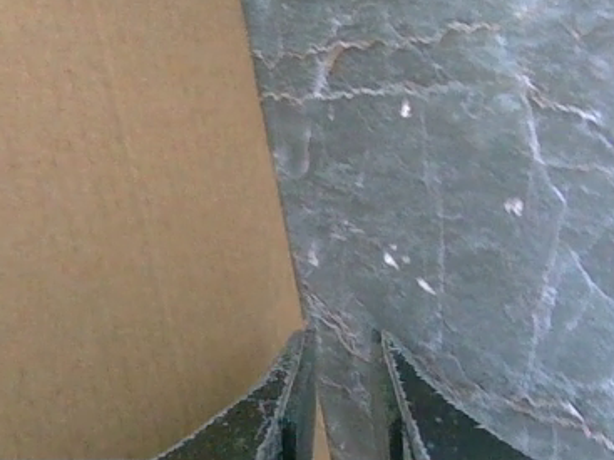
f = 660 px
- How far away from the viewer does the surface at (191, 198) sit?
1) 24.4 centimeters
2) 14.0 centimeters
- 2)
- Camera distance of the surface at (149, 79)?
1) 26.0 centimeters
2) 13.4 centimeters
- 2)
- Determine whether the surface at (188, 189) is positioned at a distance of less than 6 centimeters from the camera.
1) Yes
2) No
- 2)
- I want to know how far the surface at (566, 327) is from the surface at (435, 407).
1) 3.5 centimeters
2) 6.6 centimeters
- 1)
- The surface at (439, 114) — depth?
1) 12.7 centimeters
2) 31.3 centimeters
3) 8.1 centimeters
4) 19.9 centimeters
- 1)
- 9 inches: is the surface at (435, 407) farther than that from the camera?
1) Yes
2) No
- 2)
